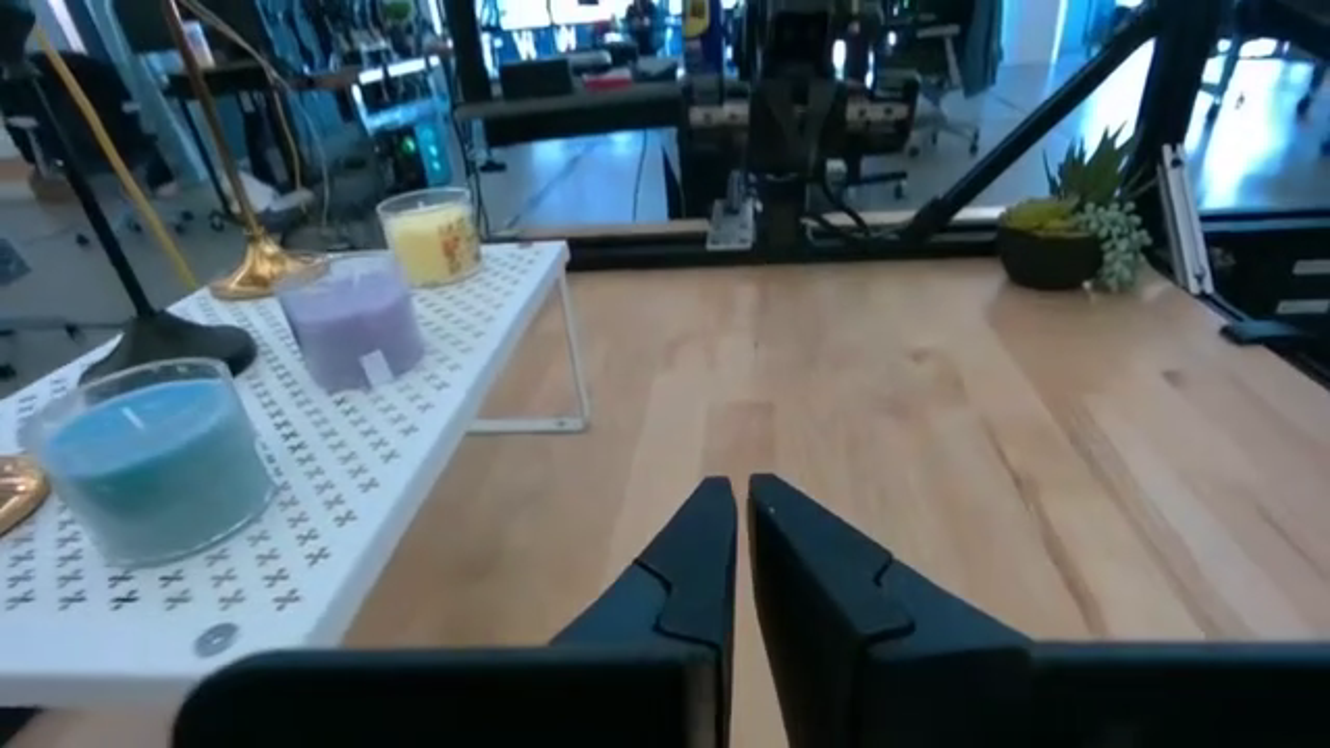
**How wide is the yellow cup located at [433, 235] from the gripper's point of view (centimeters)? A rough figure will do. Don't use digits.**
five centimetres

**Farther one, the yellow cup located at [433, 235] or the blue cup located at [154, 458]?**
the yellow cup

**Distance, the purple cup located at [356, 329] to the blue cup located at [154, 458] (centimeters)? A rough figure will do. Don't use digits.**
ten centimetres

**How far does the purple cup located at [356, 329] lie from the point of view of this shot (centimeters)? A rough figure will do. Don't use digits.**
twenty-seven centimetres

